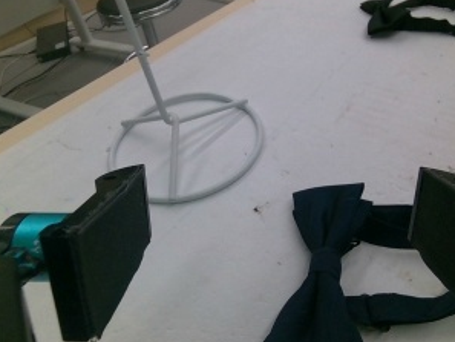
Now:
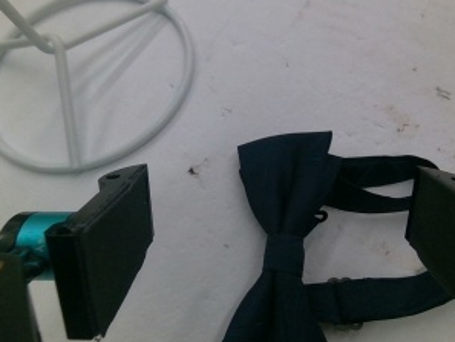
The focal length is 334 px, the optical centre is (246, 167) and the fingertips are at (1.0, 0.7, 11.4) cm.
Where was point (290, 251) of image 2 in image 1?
[331, 259]
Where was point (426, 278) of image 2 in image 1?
[444, 298]
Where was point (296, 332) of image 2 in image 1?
[333, 318]
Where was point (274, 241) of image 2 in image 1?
[319, 251]
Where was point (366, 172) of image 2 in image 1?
[392, 216]
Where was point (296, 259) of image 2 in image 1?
[335, 266]
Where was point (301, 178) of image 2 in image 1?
[340, 212]
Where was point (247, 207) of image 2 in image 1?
[297, 236]
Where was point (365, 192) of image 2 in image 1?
[389, 228]
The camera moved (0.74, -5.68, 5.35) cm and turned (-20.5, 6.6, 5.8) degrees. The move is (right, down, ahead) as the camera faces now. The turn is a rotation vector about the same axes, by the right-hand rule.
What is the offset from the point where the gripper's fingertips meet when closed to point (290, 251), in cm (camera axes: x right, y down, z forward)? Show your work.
Same point in image 1: (331, 259)
Lens distortion: small
Without the rotation = (331, 259) rotated by (20.5, -6.6, -5.8) degrees = (291, 130)
Parallax in y = 130 − 251 = -121 px
Pixels from centre = 130 − 167 = -37 px
Depth = (focal length × move down − pixels from centre × move ahead) ÷ parallax = (334 × (-5.68) − (-37) × 5.35) ÷ (-121) = (-1897.12 − (-197.95)) ÷ (-121) = -1699.17 ÷ (-121) = 14.0 cm
Right of the camera = (x − centre x) × depth ÷ focal length = (290 − 246) × 14.0 ÷ 334 = 1.8 cm
Down from the camera = (y − centre y) × depth ÷ focal length = (251 − 167) × 14.0 ÷ 334 = 3.5 cm
From the fingertips = (right, down, depth) − fingertips = (1.8, 3.5, 14.0) − (1.0, 0.7, 11.4) = (0.8, 2.8, 2.6) cm
Between the fingers? no
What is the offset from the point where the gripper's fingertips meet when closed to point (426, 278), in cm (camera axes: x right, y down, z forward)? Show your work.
Same point in image 1: (444, 298)
Lens distortion: small
Without the rotation = (444, 298) rotated by (20.5, -6.6, -5.8) degrees = (390, 153)
Parallax in y = 153 − 278 = -125 px
Pixels from centre = 153 − 167 = -14 px
Depth = (focal length × move down − pixels from centre × move ahead) ÷ parallax = (334 × (-5.68) − (-14) × 5.35) ÷ (-125) = (-1897.12 − (-74.9)) ÷ (-125) = -1822.22 ÷ (-125) = 14.6 cm
Right of the camera = (x − centre x) × depth ÷ focal length = (426 − 246) × 14.6 ÷ 334 = 7.9 cm
Down from the camera = (y − centre y) × depth ÷ focal length = (278 − 167) × 14.6 ÷ 334 = 4.9 cm
From the fingertips = (right, down, depth) − fingertips = (7.9, 4.9, 14.6) − (1.0, 0.7, 11.4) = (6.9, 4.2, 3.2) cm
Between the fingers? no
